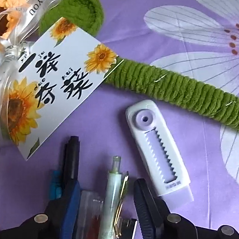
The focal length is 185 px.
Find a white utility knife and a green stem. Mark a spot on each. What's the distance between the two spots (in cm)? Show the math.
White utility knife: pixel (158, 153), depth: about 11.5 cm
Green stem: pixel (182, 90), depth: about 11.2 cm
Gap in the image plane: about 4.4 cm
Depth gap = 11.5 - 11.2 = 0.3 cm
Distance = sqrt(gap in the image plane^2 + depth gap^2) = sqrt(4.4^2 + 0.3^2) = 4.4 cm
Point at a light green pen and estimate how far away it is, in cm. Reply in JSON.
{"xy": [107, 224], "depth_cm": 10.9}
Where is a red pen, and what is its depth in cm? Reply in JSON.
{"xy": [91, 235], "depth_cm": 12.2}
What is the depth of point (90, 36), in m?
0.134
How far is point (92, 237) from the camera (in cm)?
12.1
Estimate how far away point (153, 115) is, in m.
0.119
